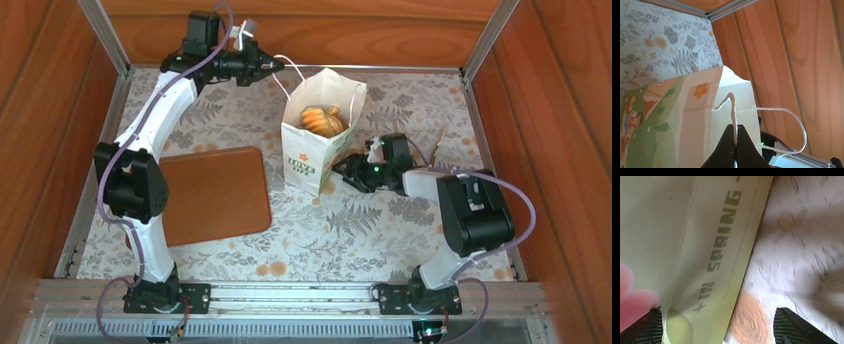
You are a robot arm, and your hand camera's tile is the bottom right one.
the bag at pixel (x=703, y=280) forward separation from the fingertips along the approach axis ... 20 millimeters
